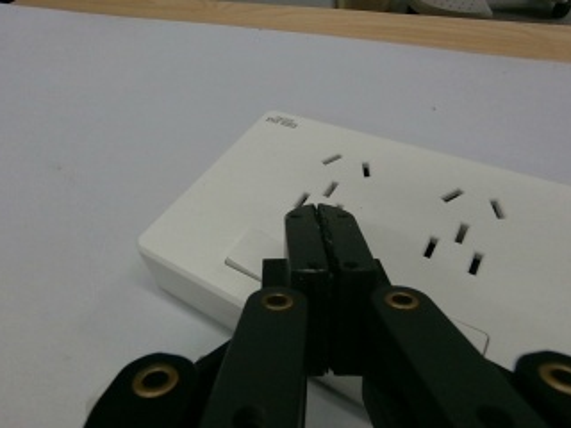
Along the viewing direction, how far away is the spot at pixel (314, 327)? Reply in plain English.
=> 2.9 inches or so.
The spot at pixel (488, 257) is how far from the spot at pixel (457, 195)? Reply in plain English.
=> They're about 1.1 inches apart.
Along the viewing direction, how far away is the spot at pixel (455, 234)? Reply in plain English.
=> Looks like 4.5 inches.
